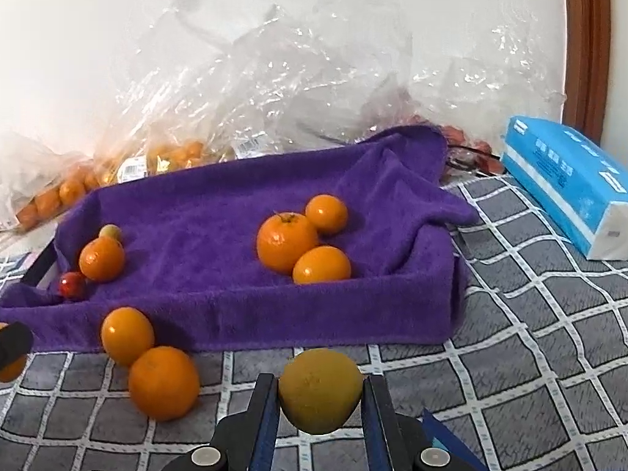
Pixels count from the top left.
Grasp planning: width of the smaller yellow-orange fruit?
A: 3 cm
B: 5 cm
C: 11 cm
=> A
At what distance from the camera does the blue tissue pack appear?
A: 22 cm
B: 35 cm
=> A
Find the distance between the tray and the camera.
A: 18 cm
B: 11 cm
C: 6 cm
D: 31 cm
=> D
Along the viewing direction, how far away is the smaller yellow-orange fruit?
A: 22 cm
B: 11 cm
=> B
